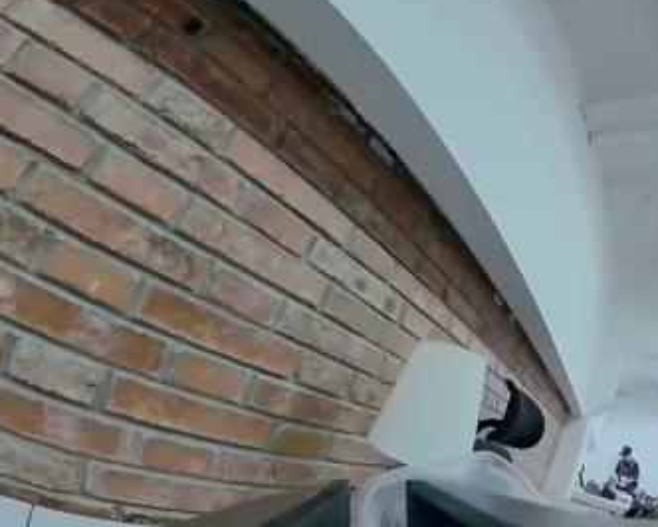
- The surface at (x=133, y=428) is how far from the camera (millimetres)?
- Roughly 307 mm from the viewpoint.
- The surface at (x=542, y=181) is how far from the camera (millimetres)?
- Roughly 777 mm from the viewpoint.
- The surface at (x=516, y=191) is how far from the camera (millimetres)?
- Roughly 643 mm from the viewpoint.
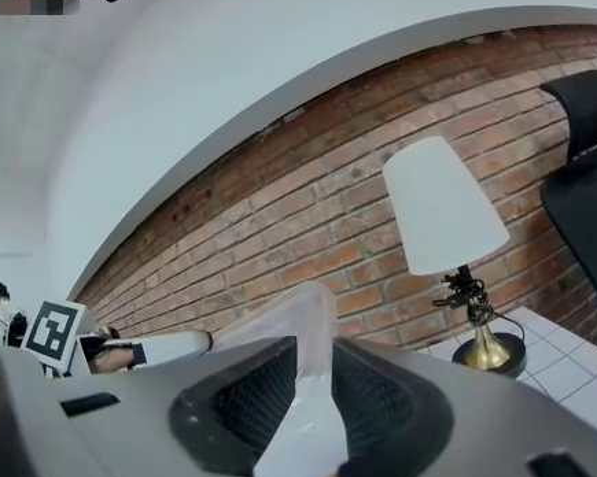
- The surface at (x=367, y=295) is how far from the camera (millimetres)?
- Roughly 476 mm from the viewpoint.
- The surface at (x=291, y=130) is how far from the camera (millimetres)?
- Roughly 553 mm from the viewpoint.
- The surface at (x=183, y=206) is how far from the camera (millimetres)?
- Roughly 717 mm from the viewpoint.
